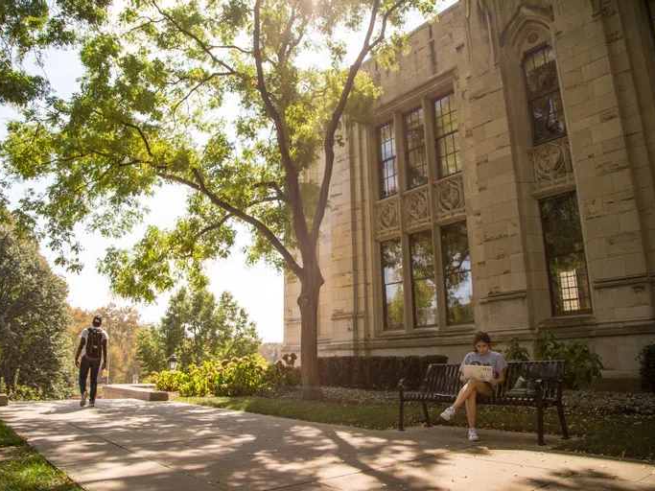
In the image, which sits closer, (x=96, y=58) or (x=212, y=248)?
(x=96, y=58)

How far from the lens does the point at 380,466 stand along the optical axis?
4.61 m

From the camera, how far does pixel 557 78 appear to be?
12586 mm

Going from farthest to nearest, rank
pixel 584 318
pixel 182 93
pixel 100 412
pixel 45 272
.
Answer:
pixel 45 272 → pixel 182 93 → pixel 584 318 → pixel 100 412

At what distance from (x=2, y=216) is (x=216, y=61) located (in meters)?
7.31

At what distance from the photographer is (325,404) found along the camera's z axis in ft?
34.1

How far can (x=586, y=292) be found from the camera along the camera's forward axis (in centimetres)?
1143

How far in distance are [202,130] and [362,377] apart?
29.4 ft

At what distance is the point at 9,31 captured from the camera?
11.2 meters

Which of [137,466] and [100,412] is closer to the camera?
[137,466]

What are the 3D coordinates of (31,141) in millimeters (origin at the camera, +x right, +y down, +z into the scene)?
(-8206, -2880, 13078)

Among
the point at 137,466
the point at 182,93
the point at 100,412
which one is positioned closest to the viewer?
the point at 137,466

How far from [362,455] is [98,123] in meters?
10.7

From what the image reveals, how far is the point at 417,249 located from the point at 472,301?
2.66m

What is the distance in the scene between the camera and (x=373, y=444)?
580 centimetres

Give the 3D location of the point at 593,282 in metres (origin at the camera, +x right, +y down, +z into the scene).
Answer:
(5.80, 0.81, 10.73)

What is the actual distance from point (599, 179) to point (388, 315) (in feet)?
25.3

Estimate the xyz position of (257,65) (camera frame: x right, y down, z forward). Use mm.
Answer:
(-1802, -4617, 12322)

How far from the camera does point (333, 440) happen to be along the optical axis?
6.09 m

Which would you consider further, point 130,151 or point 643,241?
point 130,151

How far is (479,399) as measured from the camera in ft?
22.6

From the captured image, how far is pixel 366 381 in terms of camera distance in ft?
45.3

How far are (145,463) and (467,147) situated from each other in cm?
1234
